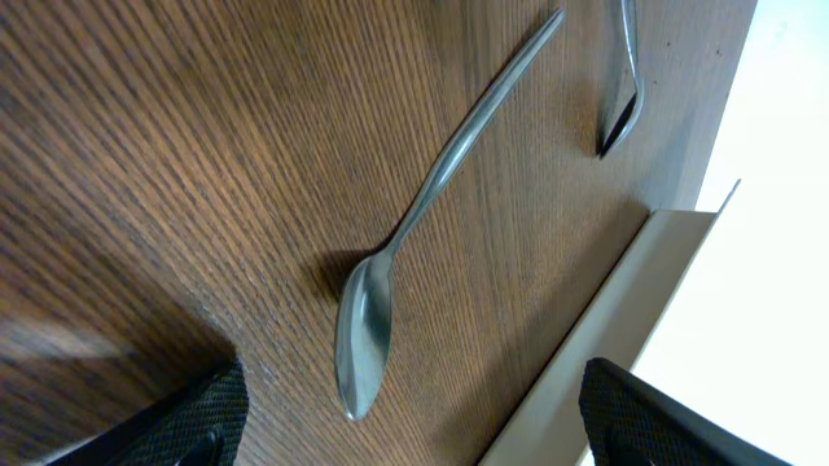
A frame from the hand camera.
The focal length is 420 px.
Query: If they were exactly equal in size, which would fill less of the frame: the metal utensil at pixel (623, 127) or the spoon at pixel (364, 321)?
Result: The metal utensil.
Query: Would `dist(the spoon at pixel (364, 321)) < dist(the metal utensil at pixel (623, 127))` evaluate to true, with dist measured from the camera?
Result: Yes.
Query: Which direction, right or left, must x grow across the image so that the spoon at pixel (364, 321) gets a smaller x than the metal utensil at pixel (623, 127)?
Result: Right.
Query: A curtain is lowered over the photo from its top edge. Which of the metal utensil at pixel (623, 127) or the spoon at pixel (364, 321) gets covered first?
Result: The metal utensil.
